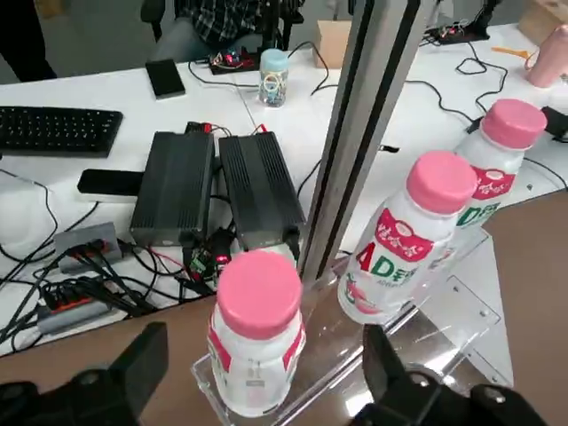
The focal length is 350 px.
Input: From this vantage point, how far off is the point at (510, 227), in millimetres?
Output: 688 millimetres.
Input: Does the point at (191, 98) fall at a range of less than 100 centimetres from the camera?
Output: Yes.
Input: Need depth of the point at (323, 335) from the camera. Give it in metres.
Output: 0.359 metres.
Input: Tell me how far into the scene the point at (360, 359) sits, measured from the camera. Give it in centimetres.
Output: 35.8 centimetres.
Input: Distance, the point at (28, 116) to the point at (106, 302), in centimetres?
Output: 53.3 centimetres.
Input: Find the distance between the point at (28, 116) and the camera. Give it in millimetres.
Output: 759 millimetres.
